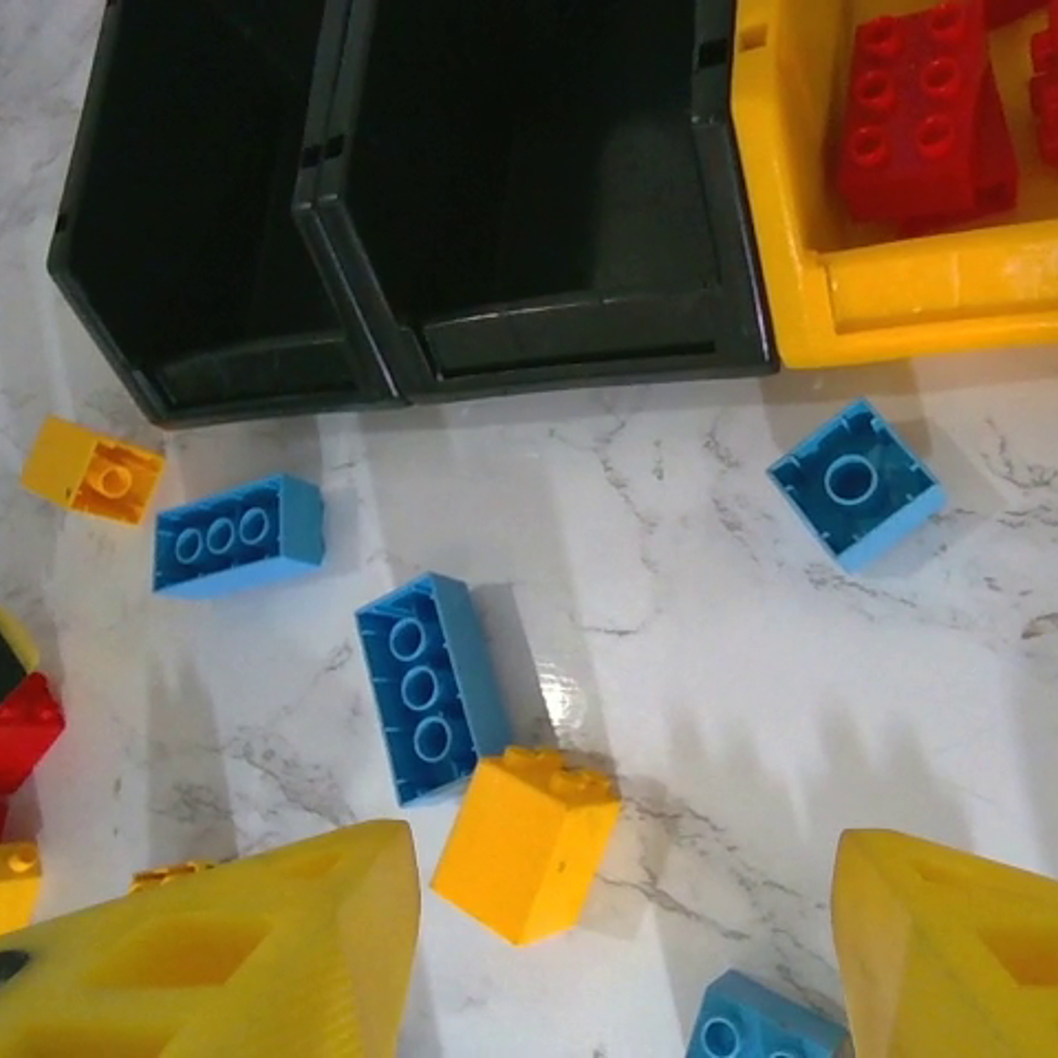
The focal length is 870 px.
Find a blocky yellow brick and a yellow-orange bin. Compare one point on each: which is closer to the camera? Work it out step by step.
Blocky yellow brick: pixel (530, 838), depth: about 22.4 cm
Yellow-orange bin: pixel (1043, 274), depth: about 19.3 cm
Compare the depths: 19.3 < 22.4
Answer: yellow-orange bin
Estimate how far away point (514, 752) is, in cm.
23.6
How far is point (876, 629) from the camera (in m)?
0.230
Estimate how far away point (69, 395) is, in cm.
40.4
